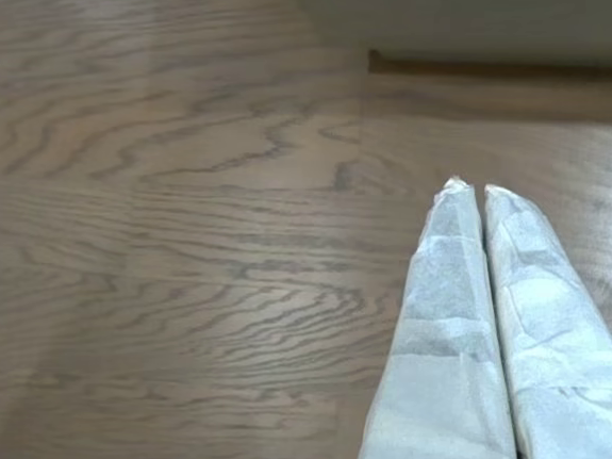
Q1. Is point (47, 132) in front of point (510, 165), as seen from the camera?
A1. No.

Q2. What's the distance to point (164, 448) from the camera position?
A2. I'd estimate 0.925 meters.

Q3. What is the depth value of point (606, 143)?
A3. Roughly 0.835 meters from the viewpoint.

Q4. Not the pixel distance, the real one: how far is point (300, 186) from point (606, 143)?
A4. Somewhere around 0.401 meters.

